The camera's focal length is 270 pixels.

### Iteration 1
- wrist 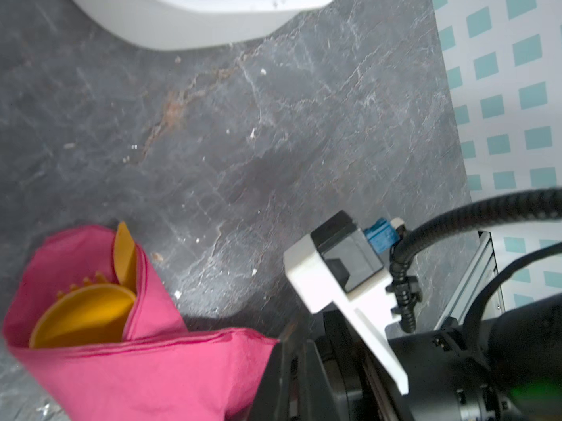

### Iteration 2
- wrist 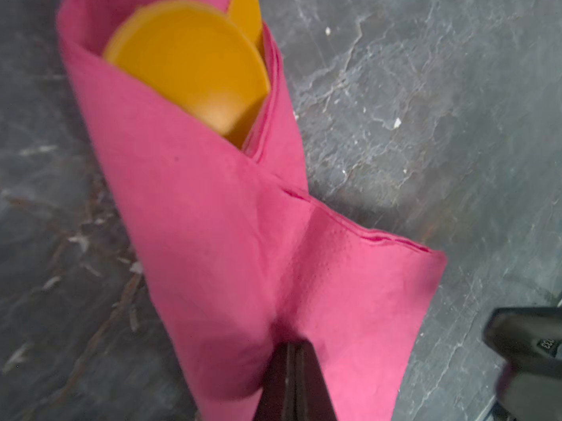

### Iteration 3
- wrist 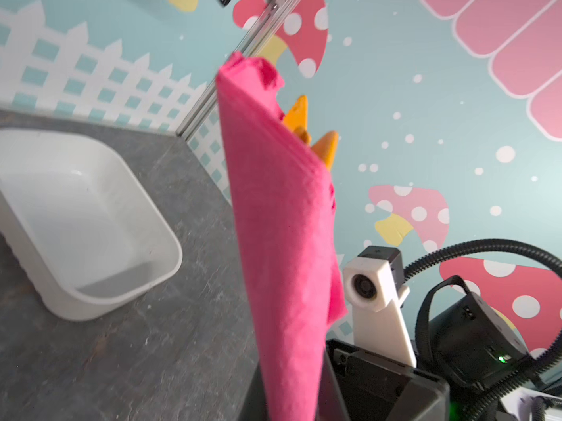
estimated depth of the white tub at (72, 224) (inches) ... 15
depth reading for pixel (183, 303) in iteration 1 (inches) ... 7
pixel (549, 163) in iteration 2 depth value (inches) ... 8
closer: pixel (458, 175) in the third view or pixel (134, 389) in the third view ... pixel (134, 389) in the third view
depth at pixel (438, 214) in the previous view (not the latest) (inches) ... 5
